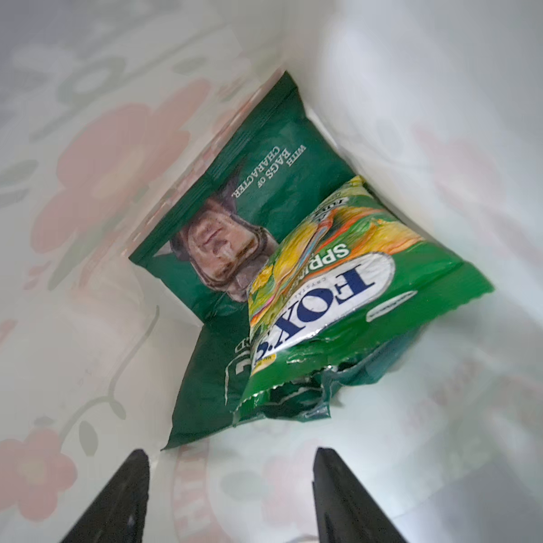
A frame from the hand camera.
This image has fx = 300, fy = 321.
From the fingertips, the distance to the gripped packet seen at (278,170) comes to 18.6cm.
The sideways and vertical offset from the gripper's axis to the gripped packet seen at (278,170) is 3.7cm to the right and 6.1cm up.
